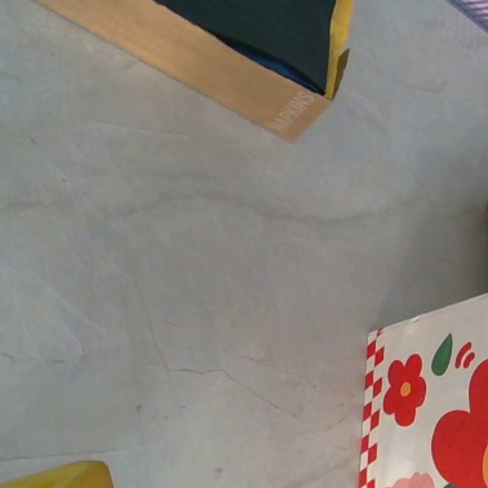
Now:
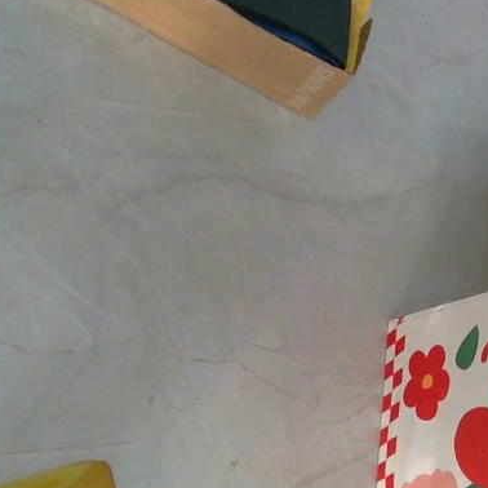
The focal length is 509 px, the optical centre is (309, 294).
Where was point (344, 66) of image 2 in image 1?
[323, 92]
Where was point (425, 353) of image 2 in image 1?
[403, 362]
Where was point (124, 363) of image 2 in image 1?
[113, 372]
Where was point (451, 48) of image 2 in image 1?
[424, 76]
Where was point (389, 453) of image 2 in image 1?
[370, 460]
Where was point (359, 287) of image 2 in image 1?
[340, 300]
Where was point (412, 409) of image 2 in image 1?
[391, 416]
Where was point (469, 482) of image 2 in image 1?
[445, 482]
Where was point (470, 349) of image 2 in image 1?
[445, 356]
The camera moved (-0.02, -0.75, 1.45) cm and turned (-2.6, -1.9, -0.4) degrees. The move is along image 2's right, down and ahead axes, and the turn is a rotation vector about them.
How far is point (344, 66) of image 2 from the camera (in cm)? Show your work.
Match in image 1: (323, 92)
Lens distortion: small
Corrected for the turn = (323, 92) rotated by (2.6, 1.9, 0.4) degrees = (342, 65)
Disparity in x = 342 - 344 = -2 px, too small to triangulate
Depth by eye: about 32.7 cm
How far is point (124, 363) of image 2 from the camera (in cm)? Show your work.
Match in image 1: (113, 372)
Lens distortion: small
Corrected for the turn = (113, 372) rotated by (2.6, 1.9, 0.4) degrees = (133, 346)
Disparity in y = 346 - 363 = -17 px
Pixels from centre = 346 - 294 = 52 px
Depth = (focal length * move down - pixels from centre * move ahead) / disparity = (509 * (-0.75) - 52 * 1.45) / (-17) = (-381.75 - 75.4) / (-17) = -457.15 / (-17) = 26.9 cm
